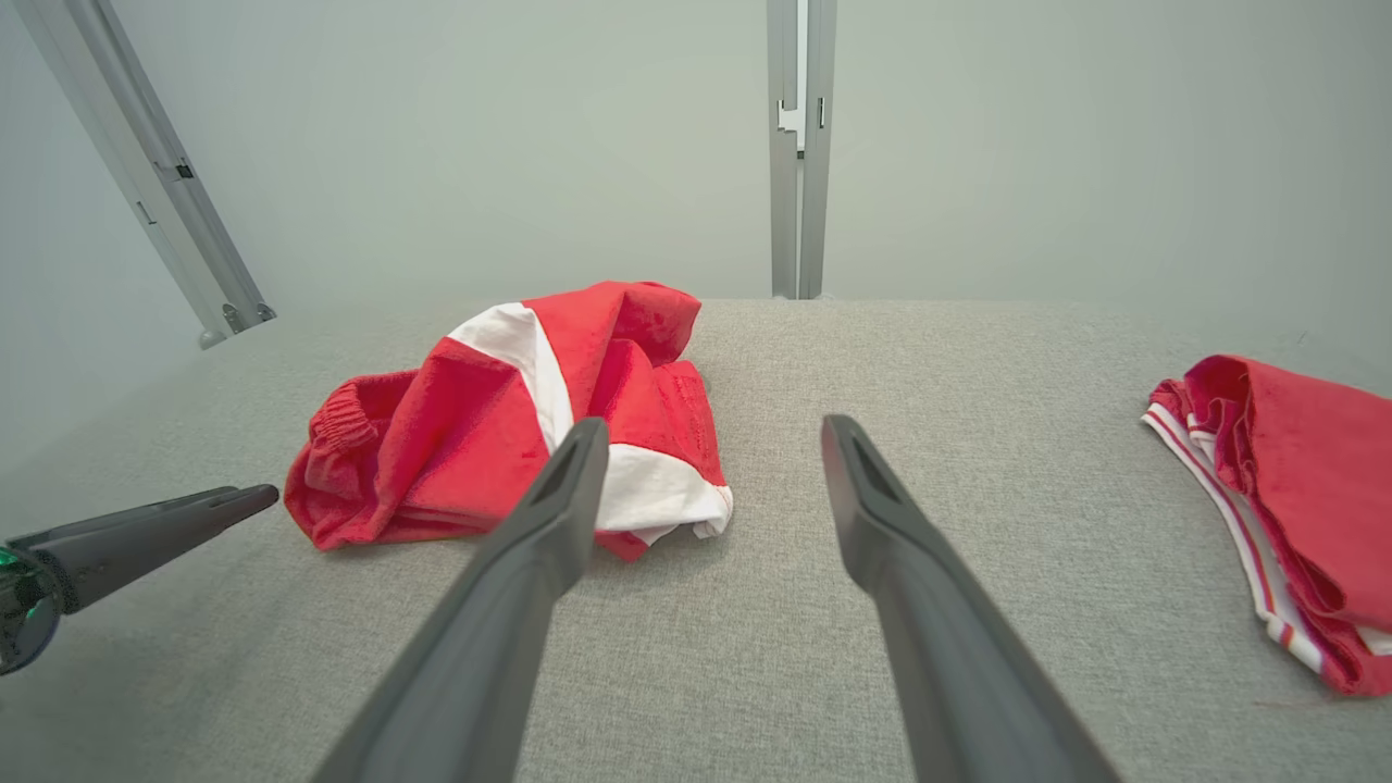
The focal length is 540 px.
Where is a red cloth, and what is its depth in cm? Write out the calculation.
Position in the image: (437, 436)
Edge pixels: (289, 474), (709, 407)
Size in the image = √((709 - 289)² + (474 - 407)²) = 425 px
Physical size ≈ 21.4 cm
Distance = focal length · physical size / size in the image = 540 · 21.4 / 425 = 27.2 cm
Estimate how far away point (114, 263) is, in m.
0.756
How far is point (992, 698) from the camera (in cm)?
5.8
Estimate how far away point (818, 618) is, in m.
0.230
